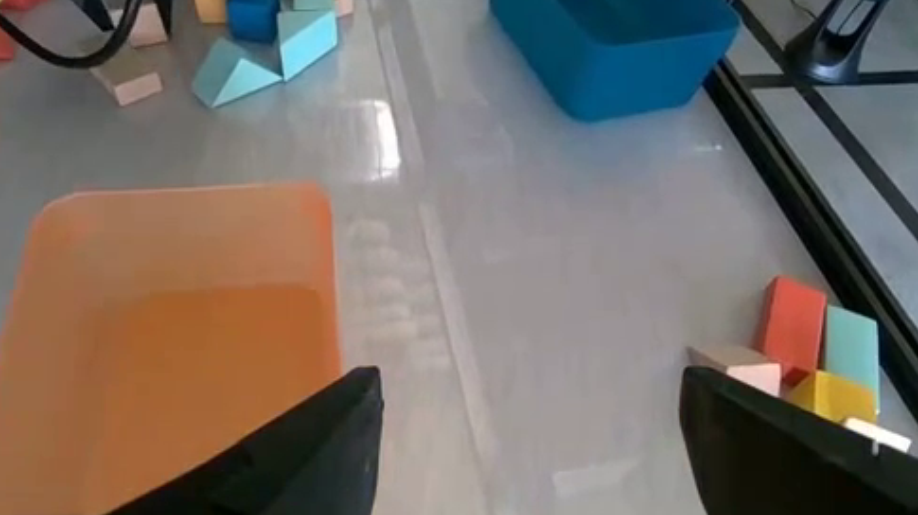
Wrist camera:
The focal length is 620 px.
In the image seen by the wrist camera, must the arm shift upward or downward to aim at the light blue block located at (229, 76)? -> up
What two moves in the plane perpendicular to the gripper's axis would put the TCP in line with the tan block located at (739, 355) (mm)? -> right 132 millimeters, down 85 millimeters
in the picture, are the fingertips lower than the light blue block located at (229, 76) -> yes
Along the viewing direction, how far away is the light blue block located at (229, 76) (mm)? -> ~411 millimeters
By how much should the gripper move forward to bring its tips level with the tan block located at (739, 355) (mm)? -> ~196 millimeters
